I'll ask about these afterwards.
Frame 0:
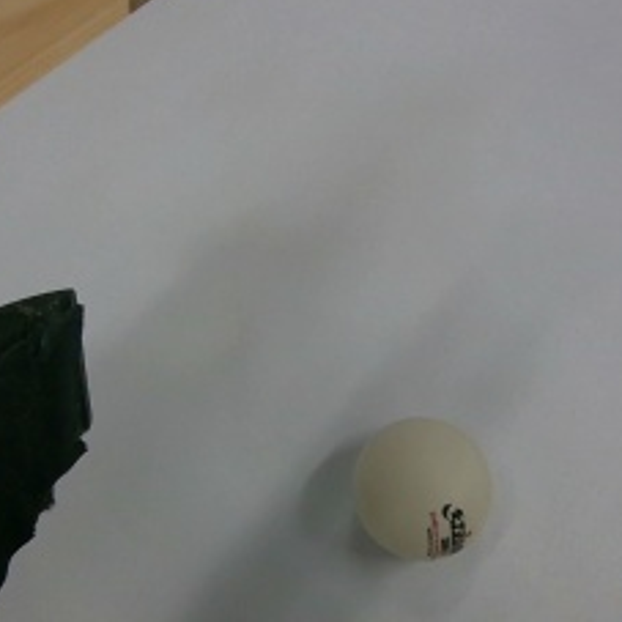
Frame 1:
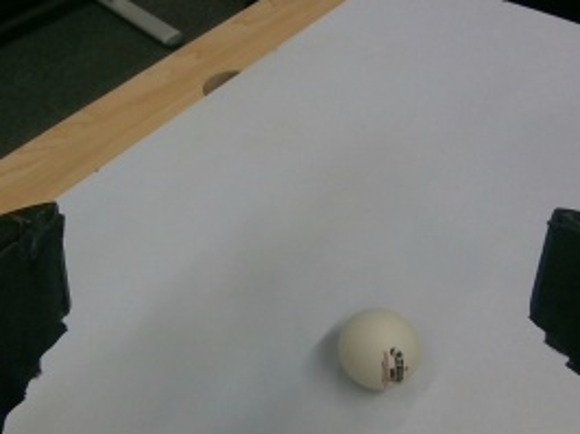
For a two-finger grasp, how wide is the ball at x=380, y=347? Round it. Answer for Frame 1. It's about 0.04m across.
